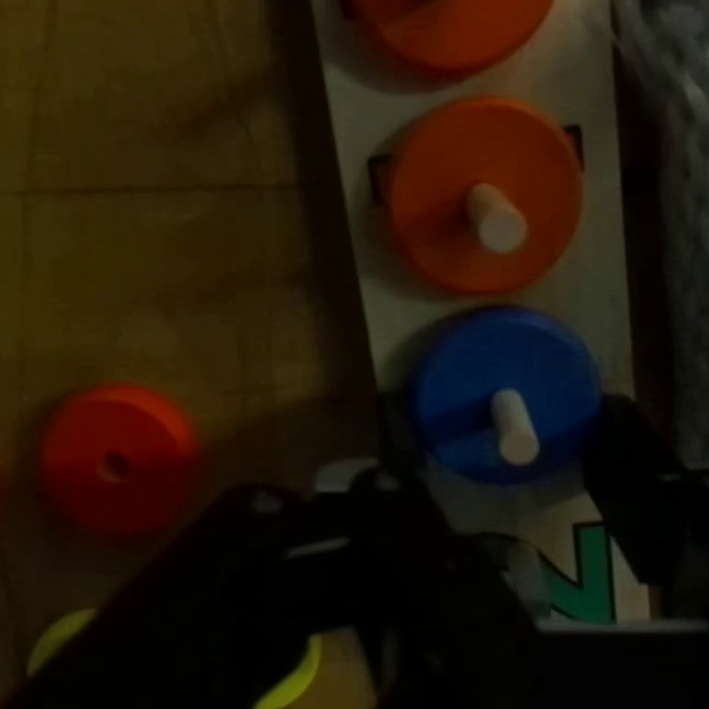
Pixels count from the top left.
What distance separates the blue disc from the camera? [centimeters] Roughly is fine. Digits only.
15
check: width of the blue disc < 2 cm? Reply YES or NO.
NO
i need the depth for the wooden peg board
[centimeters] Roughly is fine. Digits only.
14
